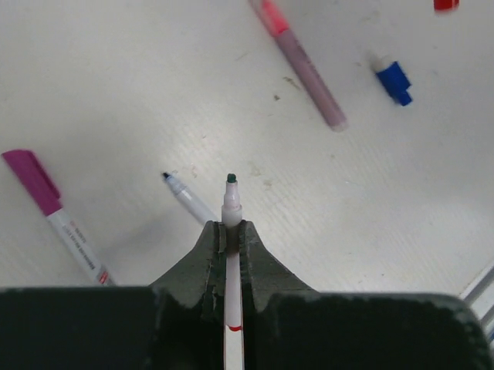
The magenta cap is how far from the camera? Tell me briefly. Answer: Maybe 0.187 m.
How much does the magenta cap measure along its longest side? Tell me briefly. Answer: It measures roughly 0.041 m.
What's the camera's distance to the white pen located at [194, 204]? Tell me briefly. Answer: The camera is 0.221 m from the white pen located at [194, 204].
